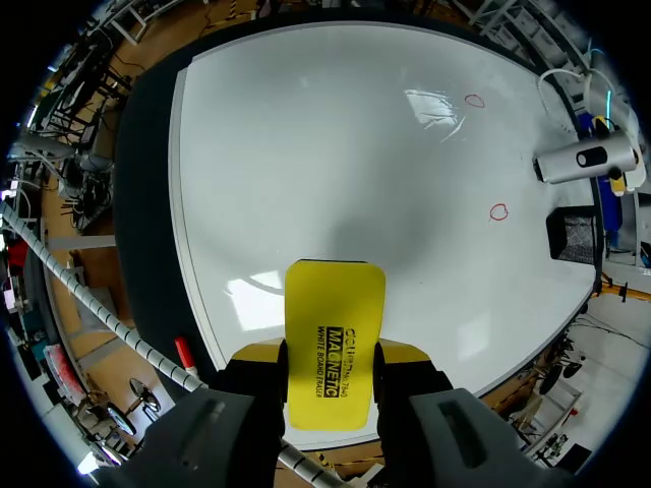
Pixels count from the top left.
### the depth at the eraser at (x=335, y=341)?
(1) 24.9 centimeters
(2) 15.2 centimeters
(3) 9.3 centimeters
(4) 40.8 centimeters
3

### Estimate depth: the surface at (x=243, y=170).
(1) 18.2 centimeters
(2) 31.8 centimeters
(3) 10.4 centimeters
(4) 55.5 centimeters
1

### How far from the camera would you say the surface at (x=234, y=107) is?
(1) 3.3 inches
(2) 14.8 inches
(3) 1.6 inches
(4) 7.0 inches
4

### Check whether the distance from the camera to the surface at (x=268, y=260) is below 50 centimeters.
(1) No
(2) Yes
2

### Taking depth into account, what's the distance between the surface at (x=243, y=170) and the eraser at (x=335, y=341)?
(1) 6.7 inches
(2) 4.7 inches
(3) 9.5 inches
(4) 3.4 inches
1

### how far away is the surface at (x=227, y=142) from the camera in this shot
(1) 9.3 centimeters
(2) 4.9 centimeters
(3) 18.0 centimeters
3

